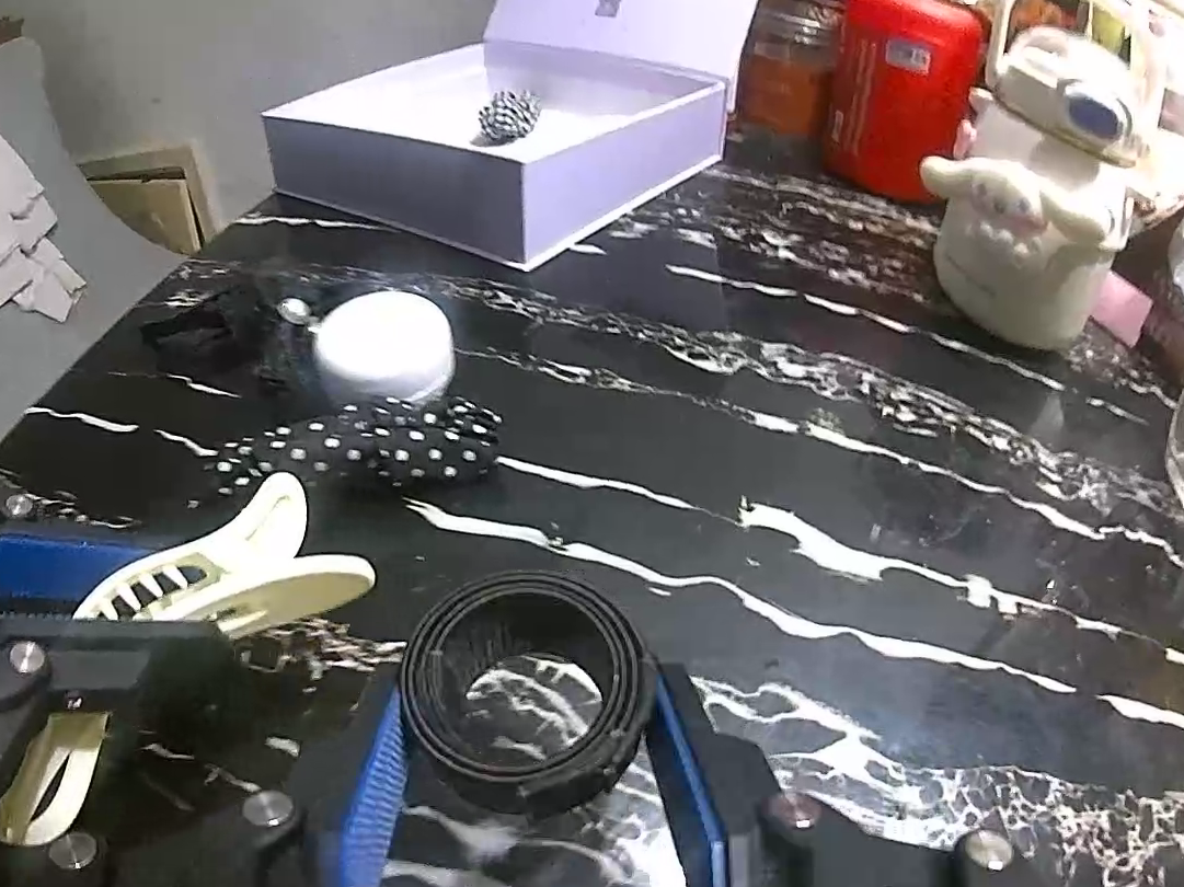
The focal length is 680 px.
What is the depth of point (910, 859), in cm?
6.8
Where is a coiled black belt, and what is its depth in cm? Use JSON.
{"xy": [524, 613], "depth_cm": 12.3}
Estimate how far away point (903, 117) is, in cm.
34.3
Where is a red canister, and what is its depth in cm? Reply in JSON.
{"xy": [907, 65], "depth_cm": 31.4}
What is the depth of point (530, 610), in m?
0.122
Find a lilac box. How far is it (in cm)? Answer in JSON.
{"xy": [628, 0], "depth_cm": 39.5}
